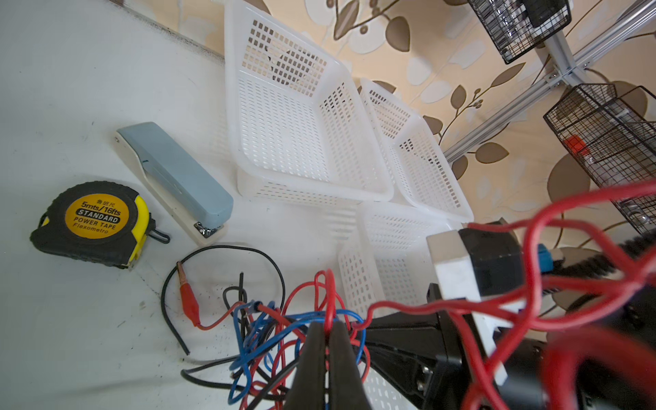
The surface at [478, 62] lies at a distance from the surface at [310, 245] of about 62.0 cm.
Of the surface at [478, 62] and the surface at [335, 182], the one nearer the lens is the surface at [335, 182].
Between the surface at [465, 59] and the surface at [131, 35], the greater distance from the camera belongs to the surface at [465, 59].
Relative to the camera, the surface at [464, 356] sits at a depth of 15.9 cm.
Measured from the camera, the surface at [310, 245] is 36.6 cm away.
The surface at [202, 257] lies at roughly 26.9 cm from the camera.
